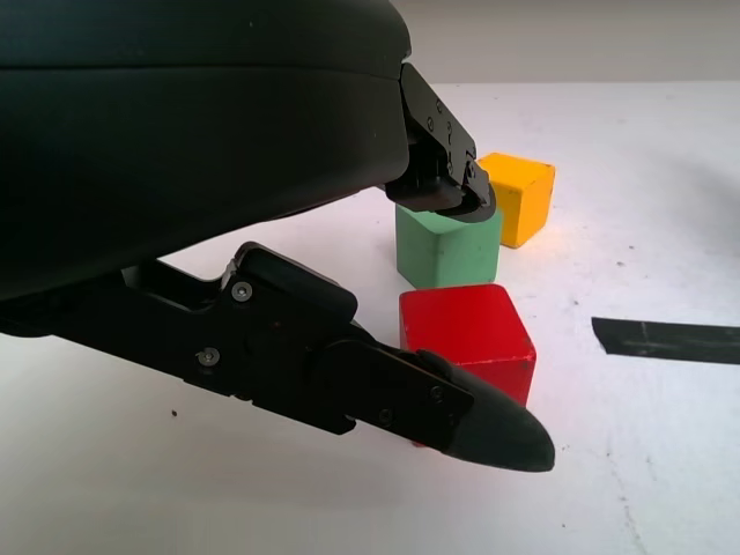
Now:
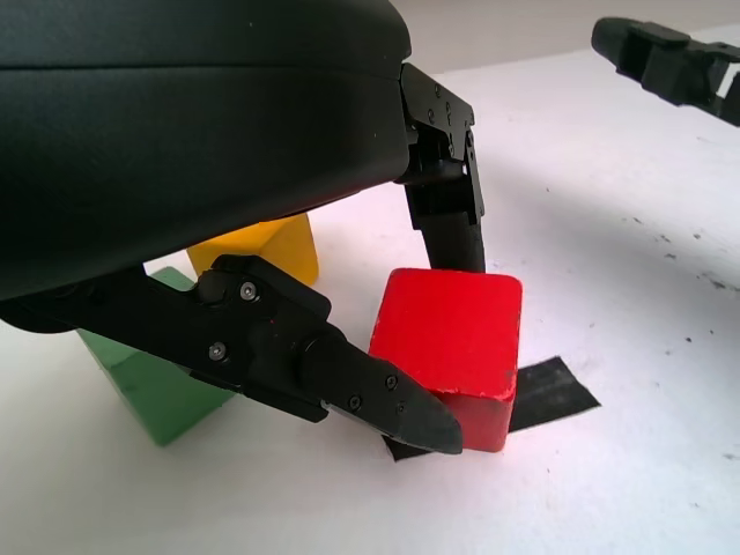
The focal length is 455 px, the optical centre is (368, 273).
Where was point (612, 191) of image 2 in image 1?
out of view
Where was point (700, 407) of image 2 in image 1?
out of view
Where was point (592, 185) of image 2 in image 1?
out of view
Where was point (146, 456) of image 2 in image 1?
hidden
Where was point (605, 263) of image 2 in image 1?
out of view
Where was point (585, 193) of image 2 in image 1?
out of view
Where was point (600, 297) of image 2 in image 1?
out of view
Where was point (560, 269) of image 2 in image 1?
out of view
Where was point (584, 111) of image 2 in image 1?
out of view
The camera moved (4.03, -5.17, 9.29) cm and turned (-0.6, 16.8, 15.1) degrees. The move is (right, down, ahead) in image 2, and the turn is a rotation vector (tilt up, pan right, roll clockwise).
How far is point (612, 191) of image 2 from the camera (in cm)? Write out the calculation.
Same point in image 1: out of view, so can't triangulate
Depth by eye ≈ 31.7 cm
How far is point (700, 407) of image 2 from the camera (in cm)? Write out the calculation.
Same point in image 1: out of view, so can't triangulate
Depth by eye ≈ 18.2 cm
